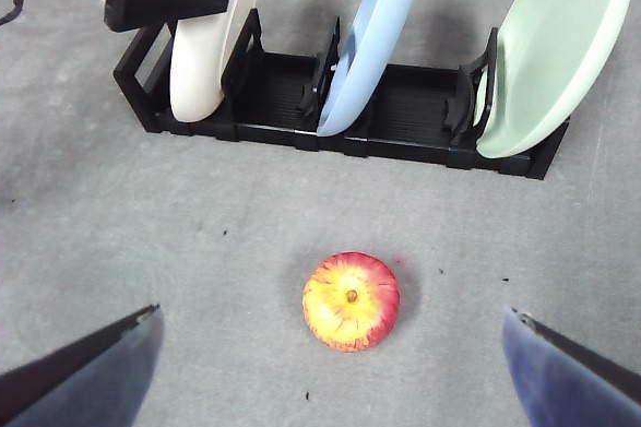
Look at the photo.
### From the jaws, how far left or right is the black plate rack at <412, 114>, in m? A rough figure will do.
Right: 0.07 m

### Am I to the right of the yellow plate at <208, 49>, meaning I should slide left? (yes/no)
Yes

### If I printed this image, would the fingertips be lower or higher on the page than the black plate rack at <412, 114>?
Lower

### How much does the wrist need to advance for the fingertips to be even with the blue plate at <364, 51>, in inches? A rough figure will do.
10 in

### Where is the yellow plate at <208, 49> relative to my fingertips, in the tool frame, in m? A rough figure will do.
Left: 0.10 m, up: 0.06 m, forward: 0.29 m

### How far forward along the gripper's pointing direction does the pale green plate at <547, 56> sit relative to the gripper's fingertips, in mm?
342 mm

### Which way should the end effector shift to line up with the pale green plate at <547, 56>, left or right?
Right

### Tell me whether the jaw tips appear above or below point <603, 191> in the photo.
Below

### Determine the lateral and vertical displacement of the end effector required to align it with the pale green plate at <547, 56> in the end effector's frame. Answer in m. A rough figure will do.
Right: 0.18 m, up: 0.05 m

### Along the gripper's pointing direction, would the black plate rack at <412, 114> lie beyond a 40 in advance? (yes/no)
No

